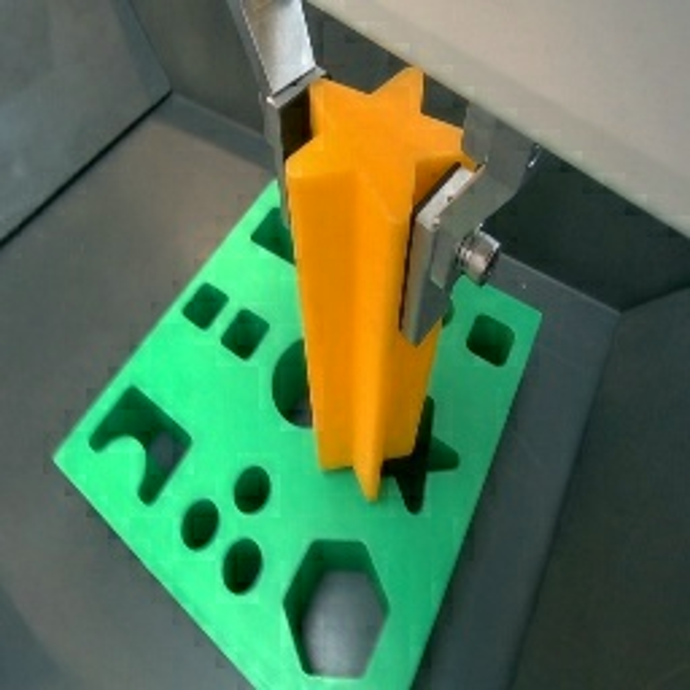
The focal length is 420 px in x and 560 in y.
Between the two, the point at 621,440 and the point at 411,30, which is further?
the point at 621,440

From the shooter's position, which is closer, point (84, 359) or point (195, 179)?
point (84, 359)

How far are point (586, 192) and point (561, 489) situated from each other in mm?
163

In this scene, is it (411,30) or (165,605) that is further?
(165,605)

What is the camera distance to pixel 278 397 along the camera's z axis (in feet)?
0.964

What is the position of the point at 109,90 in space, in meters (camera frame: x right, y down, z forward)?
(-0.266, -0.223, 0.485)

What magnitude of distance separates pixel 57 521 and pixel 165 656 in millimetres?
115

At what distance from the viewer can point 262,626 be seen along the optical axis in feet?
0.698

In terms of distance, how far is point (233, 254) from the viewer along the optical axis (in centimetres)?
33.1

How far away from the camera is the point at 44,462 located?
319 millimetres

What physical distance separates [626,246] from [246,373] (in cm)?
28.6

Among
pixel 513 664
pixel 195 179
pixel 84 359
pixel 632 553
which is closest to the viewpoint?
pixel 632 553

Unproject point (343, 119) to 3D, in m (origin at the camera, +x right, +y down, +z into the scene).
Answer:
(0.002, -0.050, 0.125)

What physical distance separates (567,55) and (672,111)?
0.61 inches

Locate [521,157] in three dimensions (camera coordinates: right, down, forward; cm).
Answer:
(3.9, -3.0, 8.9)

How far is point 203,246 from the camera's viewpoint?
41.1 cm

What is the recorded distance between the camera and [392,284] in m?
0.123

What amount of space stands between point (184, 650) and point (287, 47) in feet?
0.843

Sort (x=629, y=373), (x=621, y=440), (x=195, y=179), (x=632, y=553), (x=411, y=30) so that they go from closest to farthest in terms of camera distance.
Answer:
(x=411, y=30), (x=632, y=553), (x=621, y=440), (x=629, y=373), (x=195, y=179)

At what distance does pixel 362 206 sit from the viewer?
0.118 m

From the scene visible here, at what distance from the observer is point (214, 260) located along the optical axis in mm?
331

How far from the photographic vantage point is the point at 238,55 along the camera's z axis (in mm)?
434

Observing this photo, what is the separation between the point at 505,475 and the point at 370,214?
22.7cm
